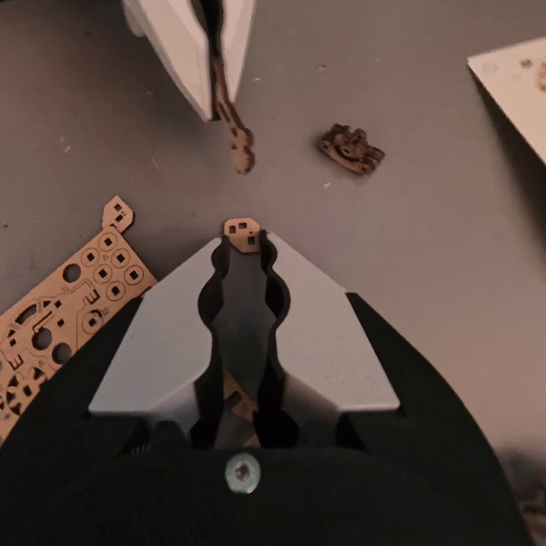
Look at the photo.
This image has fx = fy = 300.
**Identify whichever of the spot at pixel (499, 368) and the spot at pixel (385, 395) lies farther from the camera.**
The spot at pixel (499, 368)

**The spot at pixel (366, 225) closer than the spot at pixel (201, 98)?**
No

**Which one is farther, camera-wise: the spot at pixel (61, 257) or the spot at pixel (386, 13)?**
The spot at pixel (386, 13)

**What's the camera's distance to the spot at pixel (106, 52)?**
7.2 inches

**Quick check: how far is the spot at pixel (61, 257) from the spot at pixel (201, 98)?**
4.5 inches

